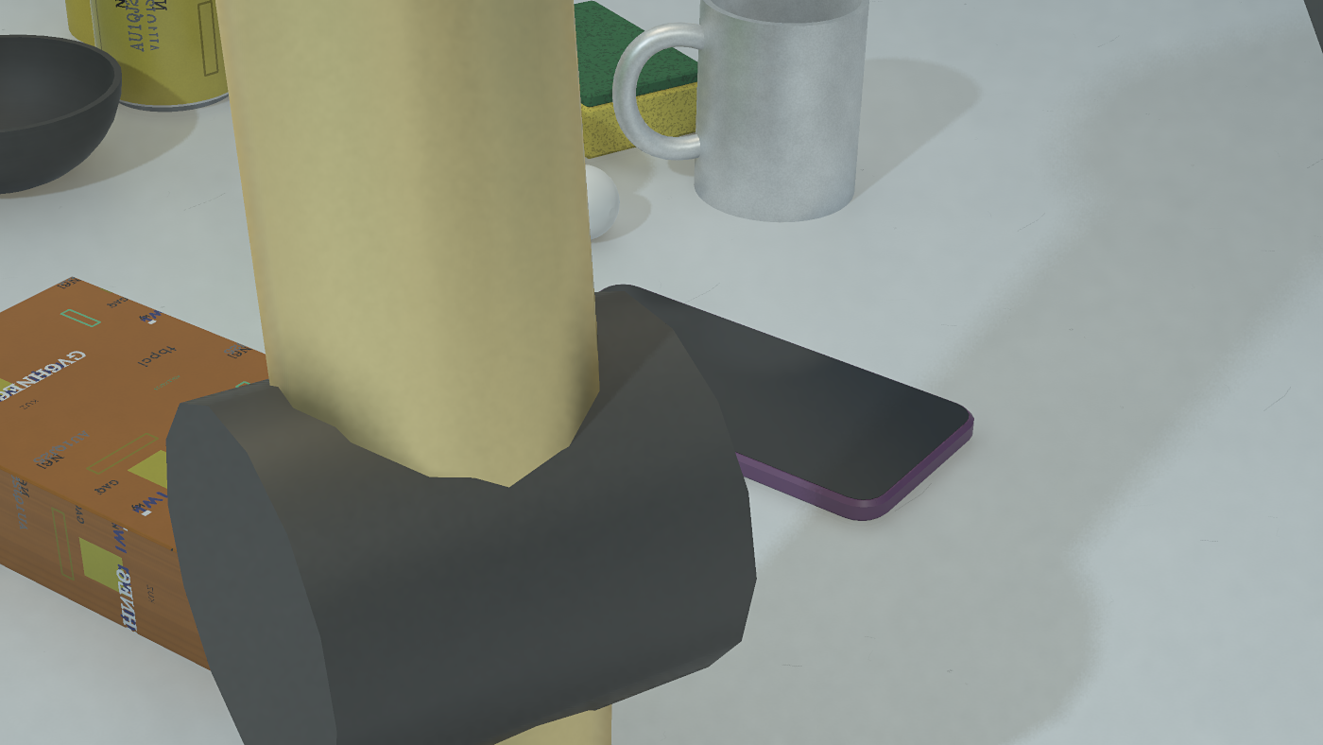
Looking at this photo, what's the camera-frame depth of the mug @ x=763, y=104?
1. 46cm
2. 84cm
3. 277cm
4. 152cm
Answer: 2.
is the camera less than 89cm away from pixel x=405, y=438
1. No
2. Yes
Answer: 2.
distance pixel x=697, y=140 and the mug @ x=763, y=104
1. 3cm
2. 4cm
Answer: 2.
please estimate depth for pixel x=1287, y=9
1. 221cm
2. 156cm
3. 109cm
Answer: 3.
